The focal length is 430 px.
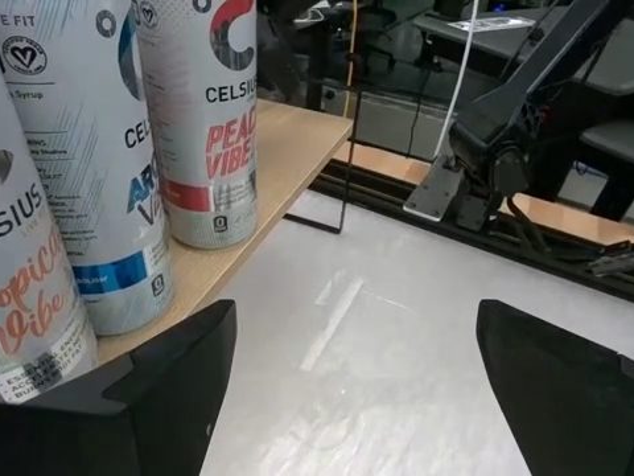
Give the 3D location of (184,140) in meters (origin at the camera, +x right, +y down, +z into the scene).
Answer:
(-0.067, -0.049, 0.216)

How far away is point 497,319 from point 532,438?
2.4 centimetres

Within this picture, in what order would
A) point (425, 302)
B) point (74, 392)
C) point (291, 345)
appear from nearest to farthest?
point (74, 392) < point (291, 345) < point (425, 302)

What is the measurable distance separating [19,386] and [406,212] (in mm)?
483

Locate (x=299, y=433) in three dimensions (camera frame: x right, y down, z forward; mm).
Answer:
(-14, 154, 335)

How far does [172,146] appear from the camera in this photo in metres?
0.220

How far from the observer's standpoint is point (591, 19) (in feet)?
1.352

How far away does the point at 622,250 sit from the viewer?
46.2 cm

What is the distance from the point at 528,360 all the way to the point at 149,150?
0.156 meters

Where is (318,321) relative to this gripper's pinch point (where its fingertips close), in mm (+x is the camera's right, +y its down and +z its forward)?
(-7, 63, 316)

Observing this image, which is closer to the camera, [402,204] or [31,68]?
[31,68]

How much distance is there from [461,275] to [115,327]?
39.5 centimetres

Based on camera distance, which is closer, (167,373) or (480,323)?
(167,373)

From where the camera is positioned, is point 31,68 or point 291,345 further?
point 291,345

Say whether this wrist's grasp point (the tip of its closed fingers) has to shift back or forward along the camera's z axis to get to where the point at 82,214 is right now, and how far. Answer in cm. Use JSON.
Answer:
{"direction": "forward", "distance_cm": 5.2}

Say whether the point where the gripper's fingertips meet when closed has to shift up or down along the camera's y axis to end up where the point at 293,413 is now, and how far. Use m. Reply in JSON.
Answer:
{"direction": "down", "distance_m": 0.123}

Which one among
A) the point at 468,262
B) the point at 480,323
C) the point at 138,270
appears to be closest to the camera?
the point at 480,323

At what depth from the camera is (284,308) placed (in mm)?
436

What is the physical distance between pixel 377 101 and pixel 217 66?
2.951 meters

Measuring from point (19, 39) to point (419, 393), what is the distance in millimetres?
361

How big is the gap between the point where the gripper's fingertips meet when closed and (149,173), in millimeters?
115

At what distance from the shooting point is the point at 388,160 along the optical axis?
69.5cm

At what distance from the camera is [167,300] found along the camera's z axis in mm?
218

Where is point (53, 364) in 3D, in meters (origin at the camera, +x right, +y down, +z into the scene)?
(-0.093, 0.045, 0.148)

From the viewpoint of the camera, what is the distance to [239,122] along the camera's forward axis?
222 mm

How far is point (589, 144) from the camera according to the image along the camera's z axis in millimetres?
711

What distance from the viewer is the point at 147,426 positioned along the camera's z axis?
64mm
